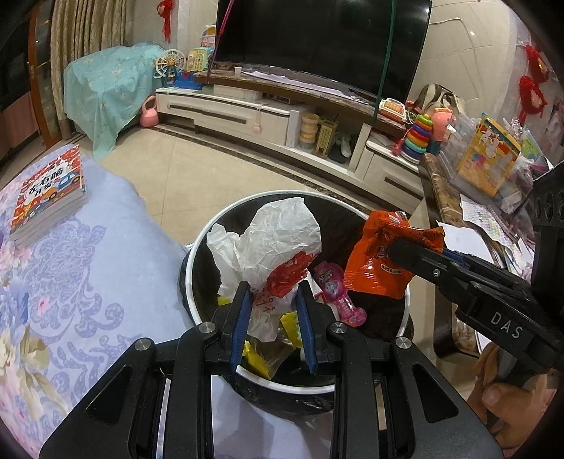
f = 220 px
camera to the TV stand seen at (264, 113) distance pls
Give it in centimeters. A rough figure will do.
100 centimeters
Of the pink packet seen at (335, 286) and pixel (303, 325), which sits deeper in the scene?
the pink packet seen at (335, 286)
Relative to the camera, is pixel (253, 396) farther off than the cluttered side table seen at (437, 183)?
nope
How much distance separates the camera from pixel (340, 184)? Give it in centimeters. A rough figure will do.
108 centimeters
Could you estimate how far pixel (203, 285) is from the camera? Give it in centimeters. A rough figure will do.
17 centimeters
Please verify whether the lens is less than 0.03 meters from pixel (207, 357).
nope
